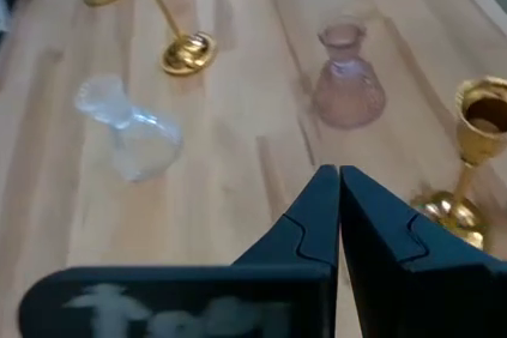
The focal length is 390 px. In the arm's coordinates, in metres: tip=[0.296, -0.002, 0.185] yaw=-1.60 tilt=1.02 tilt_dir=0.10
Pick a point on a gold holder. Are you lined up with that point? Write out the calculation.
Gold holder: pixel (490, 128)
Going straight down, the gripper lands at: (382, 319)
Error right in the image ≈ 0.061 m
Error up in the image ≈ 0.051 m
Image right, in the arm's axes = (cos(yaw), sin(yaw)) = (cos(-1.60), sin(-1.60)) = (-0.029, -1.000)
Image up, in the arm's axes = (-sin(yaw), cos(yaw)) = (1.000, -0.029)
Move = error right * image right + error up * image up = 0.061 * (-0.029, -1.000) + 0.051 * (1.000, -0.029) = (0.049, -0.062) m
Target = tip + move = (0.296, -0.002) + (0.049, -0.062) = (0.345, -0.064) m
Distance to move = sqrt(0.049^2 + (-0.062)^2) = 0.079 m
Lined up (within 0.02 m)? 0.079 >= 0.02, so no
